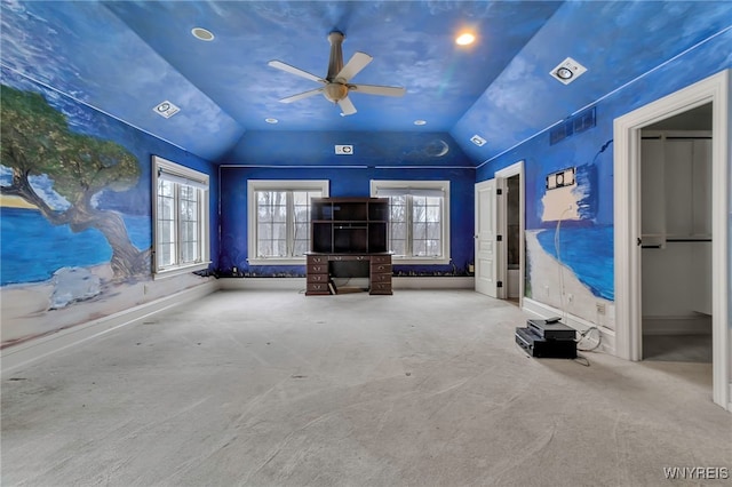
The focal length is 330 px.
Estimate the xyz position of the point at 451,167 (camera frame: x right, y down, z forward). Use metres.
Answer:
(1.77, -1.58, 6.82)

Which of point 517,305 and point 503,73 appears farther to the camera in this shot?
point 517,305

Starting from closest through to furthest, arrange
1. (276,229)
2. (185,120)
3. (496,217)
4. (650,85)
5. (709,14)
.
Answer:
(709,14) < (650,85) < (185,120) < (496,217) < (276,229)

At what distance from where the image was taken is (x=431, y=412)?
210 centimetres

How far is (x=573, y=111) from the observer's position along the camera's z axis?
12.2ft

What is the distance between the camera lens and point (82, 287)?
11.6 ft

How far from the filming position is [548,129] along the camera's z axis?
428 centimetres

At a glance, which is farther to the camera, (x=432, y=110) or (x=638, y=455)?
(x=432, y=110)

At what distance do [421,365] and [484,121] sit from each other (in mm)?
3908

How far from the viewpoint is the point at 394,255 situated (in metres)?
6.95

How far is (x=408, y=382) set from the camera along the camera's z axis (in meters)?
2.52

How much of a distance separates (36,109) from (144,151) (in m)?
1.48

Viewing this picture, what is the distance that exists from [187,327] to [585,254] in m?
4.66

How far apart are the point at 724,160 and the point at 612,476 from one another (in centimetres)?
209

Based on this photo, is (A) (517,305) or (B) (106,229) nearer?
(B) (106,229)

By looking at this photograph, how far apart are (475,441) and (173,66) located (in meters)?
4.56

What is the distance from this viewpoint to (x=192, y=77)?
3.96 metres

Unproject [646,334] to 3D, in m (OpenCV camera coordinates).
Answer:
(3.18, 1.03, 3.73)

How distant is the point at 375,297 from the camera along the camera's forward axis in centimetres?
594

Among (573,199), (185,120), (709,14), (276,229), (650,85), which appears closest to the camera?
(709,14)

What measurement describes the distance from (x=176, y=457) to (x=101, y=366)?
1792 mm

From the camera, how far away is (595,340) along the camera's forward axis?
133 inches

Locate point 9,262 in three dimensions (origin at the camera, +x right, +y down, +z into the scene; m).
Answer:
(-3.05, 0.16, 2.82)
